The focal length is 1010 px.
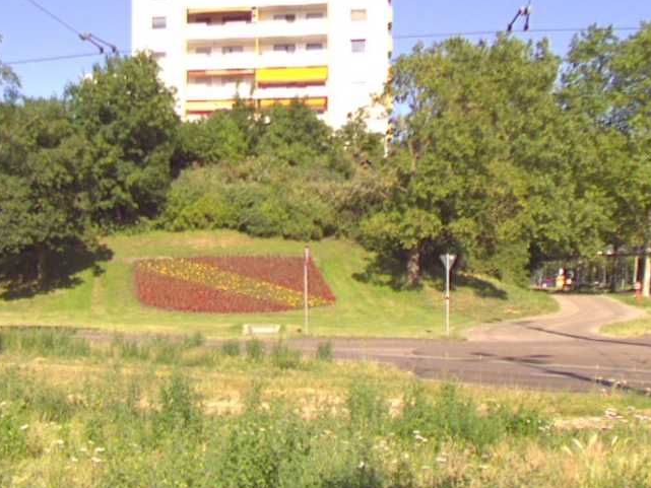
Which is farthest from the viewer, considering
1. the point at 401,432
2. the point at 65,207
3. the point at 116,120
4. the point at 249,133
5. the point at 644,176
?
the point at 644,176

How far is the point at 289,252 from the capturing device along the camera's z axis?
52.3 meters

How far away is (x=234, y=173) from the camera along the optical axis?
56.9 m

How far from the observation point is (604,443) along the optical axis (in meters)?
9.64

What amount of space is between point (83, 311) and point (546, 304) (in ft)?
84.2

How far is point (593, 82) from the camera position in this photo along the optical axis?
77.6m

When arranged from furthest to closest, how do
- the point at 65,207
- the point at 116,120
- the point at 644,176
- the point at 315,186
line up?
the point at 644,176 > the point at 315,186 > the point at 116,120 > the point at 65,207

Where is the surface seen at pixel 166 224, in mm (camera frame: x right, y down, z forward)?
(-8587, -1021, 53705)

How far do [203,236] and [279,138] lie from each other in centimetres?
1283

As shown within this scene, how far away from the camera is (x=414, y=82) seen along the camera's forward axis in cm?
4723

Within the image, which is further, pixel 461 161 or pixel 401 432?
pixel 461 161

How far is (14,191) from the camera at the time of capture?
42.5m

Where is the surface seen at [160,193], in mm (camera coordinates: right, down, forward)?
(-9173, -2773, 55670)

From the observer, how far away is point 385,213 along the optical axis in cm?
5370

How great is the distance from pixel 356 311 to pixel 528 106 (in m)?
36.5

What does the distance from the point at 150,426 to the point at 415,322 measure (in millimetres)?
34120

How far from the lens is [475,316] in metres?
47.3

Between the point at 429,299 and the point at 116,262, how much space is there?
15461mm

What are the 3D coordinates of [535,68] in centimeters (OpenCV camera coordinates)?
(1537, -1268, 7841)

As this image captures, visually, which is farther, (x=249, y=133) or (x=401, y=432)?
(x=249, y=133)

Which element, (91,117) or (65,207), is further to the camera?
(91,117)

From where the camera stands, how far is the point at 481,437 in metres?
8.63

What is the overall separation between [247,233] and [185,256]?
13.1 ft
